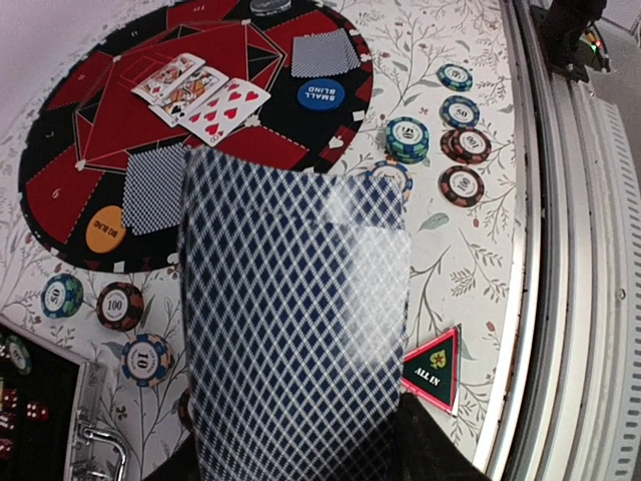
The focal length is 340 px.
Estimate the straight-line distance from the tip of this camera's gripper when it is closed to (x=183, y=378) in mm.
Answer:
176

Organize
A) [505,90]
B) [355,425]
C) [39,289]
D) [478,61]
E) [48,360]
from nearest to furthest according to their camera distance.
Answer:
[355,425] < [48,360] < [39,289] < [505,90] < [478,61]

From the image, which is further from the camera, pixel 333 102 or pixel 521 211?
pixel 333 102

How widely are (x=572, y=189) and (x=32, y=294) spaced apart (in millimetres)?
554

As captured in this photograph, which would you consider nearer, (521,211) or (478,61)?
(521,211)

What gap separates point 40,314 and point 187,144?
0.23 meters

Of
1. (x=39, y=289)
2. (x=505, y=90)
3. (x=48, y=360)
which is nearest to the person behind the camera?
(x=48, y=360)

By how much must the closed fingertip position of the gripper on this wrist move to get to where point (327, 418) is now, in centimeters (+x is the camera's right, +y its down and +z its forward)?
(0.2, -1.0, -2.3)

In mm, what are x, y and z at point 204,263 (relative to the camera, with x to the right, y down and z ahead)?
(-22, 5, 63)

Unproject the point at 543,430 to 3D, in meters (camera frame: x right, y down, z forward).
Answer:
(0.173, 0.149, 0.193)

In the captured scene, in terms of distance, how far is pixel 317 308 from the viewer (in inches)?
2.83

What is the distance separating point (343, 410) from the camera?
0.07m

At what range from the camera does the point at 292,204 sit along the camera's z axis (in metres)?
0.07

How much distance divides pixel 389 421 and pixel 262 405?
0.109ft

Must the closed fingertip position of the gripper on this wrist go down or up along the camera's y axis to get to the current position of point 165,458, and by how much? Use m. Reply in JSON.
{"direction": "down", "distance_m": 0.116}

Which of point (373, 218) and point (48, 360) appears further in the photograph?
point (48, 360)

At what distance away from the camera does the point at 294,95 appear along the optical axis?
1.092 feet

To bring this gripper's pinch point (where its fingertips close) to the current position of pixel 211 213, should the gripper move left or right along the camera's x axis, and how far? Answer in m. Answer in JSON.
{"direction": "left", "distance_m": 0.021}

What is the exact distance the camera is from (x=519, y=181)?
11.37 inches

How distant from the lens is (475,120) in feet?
1.00

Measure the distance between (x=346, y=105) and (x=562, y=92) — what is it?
0.29 metres

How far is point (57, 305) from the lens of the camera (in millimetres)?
230

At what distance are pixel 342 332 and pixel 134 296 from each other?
0.23 metres

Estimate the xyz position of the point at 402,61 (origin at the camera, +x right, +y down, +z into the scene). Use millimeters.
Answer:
(98, -202, 353)

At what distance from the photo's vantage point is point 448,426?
204 millimetres

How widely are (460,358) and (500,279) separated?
0.07 m

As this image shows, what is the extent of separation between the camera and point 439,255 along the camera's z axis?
257 millimetres
